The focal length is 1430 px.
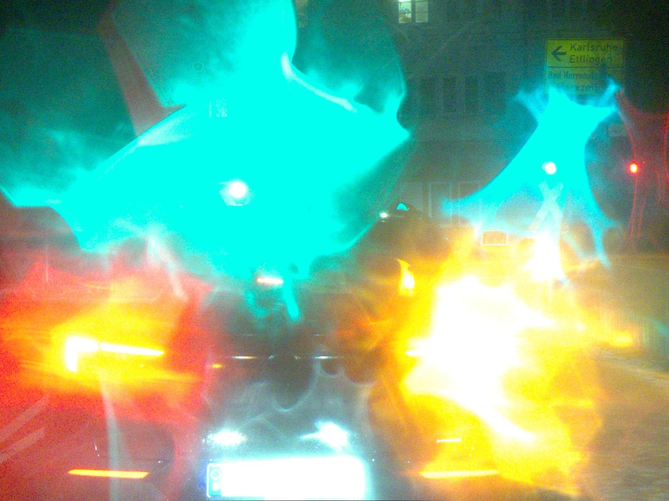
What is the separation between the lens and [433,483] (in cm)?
481

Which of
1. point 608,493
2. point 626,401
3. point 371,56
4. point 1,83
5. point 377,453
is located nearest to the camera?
point 377,453

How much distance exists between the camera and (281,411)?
15.8 ft

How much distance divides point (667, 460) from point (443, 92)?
134 feet

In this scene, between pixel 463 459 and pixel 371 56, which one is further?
pixel 371 56

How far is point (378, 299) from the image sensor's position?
483 centimetres

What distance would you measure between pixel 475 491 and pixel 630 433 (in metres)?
5.15

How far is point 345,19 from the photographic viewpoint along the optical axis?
162 ft

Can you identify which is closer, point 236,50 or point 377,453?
point 377,453

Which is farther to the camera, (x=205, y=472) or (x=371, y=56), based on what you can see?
(x=371, y=56)

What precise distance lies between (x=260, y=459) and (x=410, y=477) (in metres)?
0.51

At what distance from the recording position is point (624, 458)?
28.5ft

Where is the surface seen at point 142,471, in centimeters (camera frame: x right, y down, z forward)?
(-65, 74, 484)

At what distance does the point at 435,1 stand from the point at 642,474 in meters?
42.3

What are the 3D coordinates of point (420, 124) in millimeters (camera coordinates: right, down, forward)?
(2935, -4279, 48920)

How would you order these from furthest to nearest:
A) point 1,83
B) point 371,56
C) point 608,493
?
point 1,83
point 371,56
point 608,493

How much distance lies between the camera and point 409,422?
15.9 ft

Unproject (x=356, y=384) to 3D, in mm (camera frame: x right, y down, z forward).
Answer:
(76, 452, 4854)

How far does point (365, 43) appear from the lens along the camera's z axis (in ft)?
162

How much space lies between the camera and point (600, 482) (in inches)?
313

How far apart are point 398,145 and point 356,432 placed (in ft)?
146

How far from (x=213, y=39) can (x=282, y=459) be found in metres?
46.4

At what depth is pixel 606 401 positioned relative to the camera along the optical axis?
11614 millimetres
